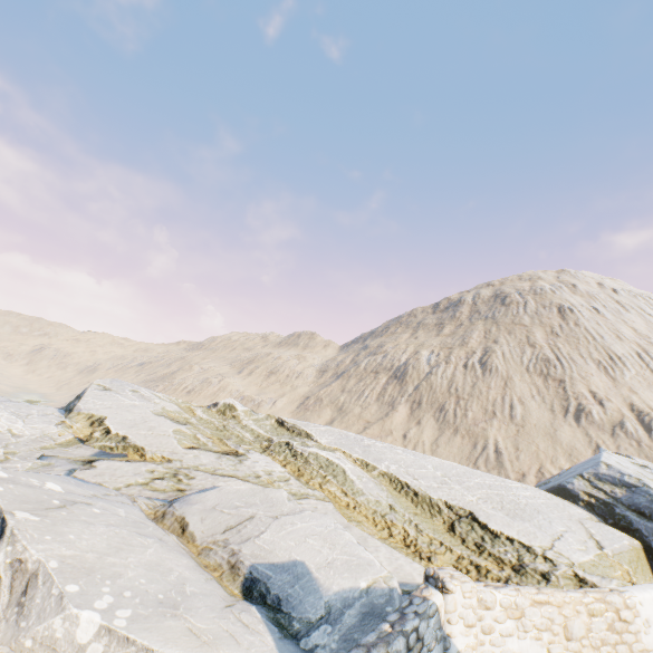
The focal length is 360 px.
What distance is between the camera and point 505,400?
48.1m

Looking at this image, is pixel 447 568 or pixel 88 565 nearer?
pixel 88 565

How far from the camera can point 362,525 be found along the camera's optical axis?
10.8m

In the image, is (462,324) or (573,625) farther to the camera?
(462,324)

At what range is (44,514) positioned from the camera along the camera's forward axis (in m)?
4.88

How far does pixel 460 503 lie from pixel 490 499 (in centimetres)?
157

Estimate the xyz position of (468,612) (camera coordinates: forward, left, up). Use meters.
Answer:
(6.28, -2.44, -4.95)

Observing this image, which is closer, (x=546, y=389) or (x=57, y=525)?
(x=57, y=525)

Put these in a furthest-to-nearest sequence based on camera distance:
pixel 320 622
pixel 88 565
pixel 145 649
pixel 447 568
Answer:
pixel 447 568
pixel 320 622
pixel 88 565
pixel 145 649

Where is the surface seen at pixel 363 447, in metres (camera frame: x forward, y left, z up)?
(14.16, -1.44, -4.77)

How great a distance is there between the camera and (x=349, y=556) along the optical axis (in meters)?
6.58

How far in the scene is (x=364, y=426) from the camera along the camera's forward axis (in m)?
51.3

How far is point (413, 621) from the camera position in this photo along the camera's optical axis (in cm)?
536

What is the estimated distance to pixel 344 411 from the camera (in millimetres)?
58152

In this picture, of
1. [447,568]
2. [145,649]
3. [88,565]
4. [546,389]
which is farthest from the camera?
[546,389]

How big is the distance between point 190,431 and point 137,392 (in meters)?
3.85

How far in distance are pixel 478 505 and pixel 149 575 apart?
35.2ft

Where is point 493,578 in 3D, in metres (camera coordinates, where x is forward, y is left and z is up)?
(9.93, -4.56, -6.90)

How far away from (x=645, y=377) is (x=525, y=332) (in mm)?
17633

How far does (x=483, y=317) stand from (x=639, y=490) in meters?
64.1

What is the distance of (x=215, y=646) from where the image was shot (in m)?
4.39

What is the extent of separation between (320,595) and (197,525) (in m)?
2.62

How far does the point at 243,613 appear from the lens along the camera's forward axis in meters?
5.19
